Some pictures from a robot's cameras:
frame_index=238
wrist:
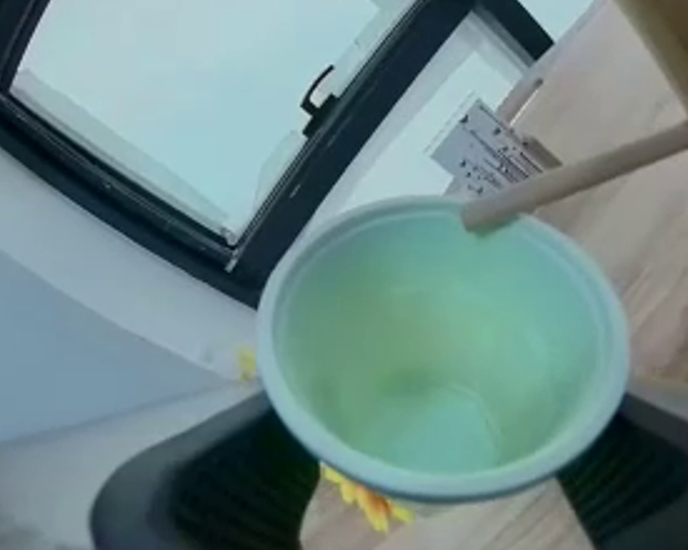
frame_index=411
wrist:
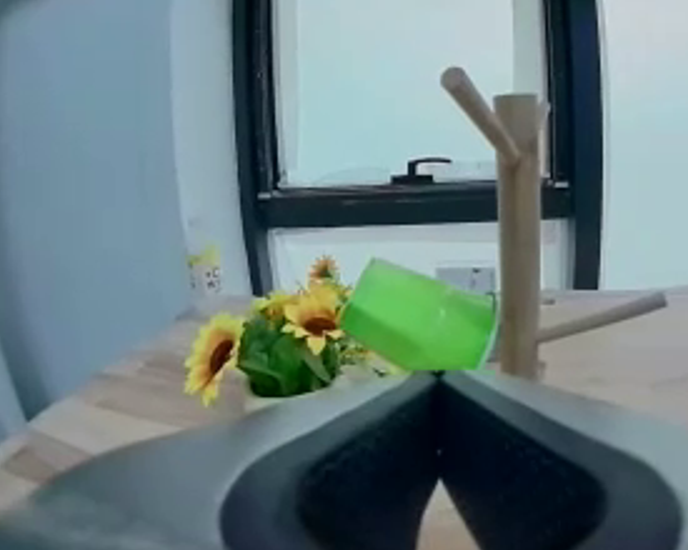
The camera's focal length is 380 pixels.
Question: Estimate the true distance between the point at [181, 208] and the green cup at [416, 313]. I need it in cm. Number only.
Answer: 73.6

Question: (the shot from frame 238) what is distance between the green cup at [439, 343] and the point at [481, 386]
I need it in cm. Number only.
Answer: 1.6

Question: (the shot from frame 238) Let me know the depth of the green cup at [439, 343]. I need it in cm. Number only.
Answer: 9.7

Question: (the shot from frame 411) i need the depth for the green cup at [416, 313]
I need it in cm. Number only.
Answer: 19.6

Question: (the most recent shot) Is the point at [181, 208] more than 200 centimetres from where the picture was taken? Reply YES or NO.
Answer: NO

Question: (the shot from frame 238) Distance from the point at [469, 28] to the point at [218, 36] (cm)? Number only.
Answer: 58.7

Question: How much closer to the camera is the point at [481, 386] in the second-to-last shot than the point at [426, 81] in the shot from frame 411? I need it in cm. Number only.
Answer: 80.0

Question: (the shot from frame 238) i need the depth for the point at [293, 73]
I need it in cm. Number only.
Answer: 78.9

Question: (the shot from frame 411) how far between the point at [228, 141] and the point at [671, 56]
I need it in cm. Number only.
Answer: 123.3

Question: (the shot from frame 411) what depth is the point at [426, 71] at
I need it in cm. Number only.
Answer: 88.4

